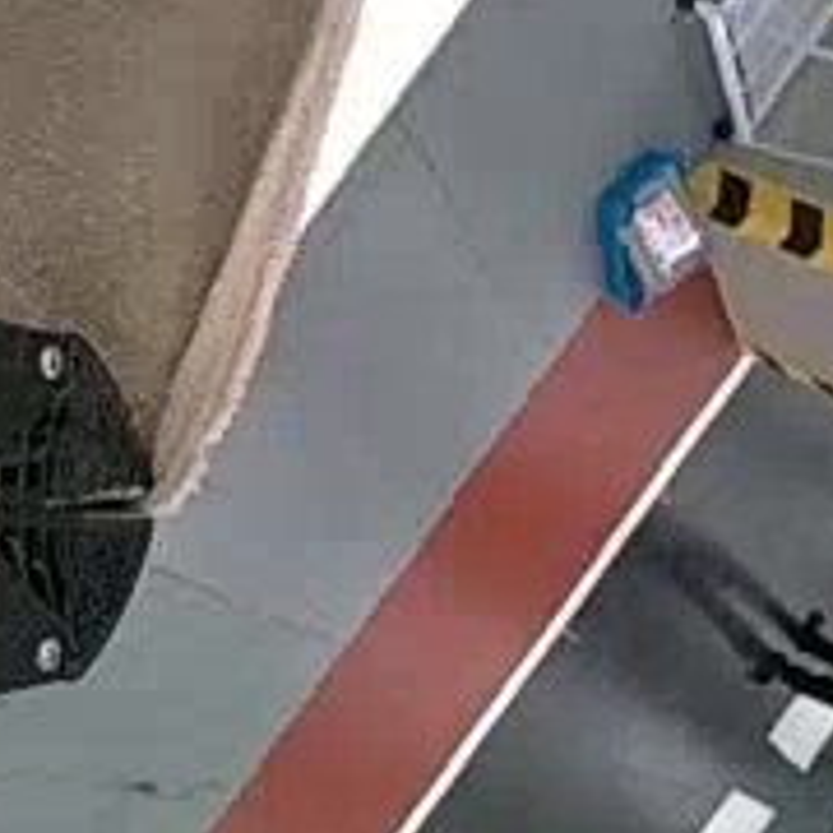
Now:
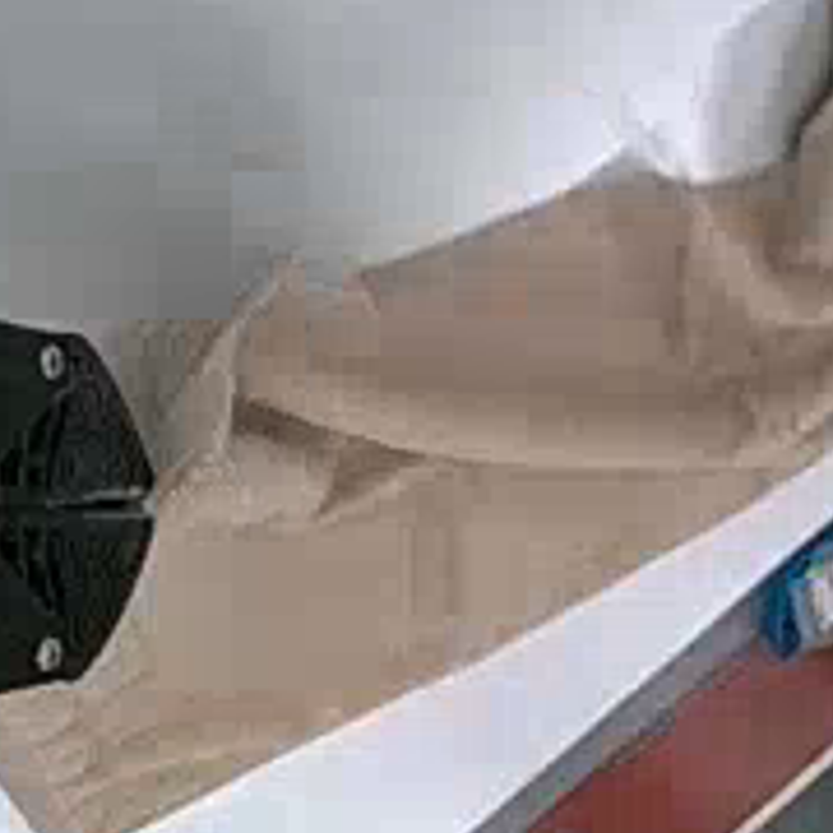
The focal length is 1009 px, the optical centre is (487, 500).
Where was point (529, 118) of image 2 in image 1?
out of view
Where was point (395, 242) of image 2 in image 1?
out of view
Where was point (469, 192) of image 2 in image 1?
out of view
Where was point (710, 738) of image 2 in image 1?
[585, 412]
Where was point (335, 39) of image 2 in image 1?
out of view
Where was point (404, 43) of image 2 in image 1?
out of view
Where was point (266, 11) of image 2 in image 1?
out of view
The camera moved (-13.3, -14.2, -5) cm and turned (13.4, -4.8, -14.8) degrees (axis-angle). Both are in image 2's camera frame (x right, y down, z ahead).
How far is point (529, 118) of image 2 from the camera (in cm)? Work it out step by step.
Same point in image 1: out of view, so can't triangulate
Estimated depth ≈ 37.2 cm
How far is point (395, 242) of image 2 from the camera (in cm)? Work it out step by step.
Same point in image 1: out of view, so can't triangulate
Estimated depth ≈ 36.9 cm
